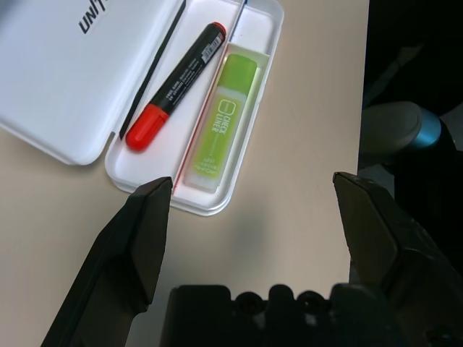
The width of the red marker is seventeen millimetres.
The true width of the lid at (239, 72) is twenty-five millimetres.
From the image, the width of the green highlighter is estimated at twenty-four millimetres.
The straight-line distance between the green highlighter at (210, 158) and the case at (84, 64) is ninety-seven millimetres.
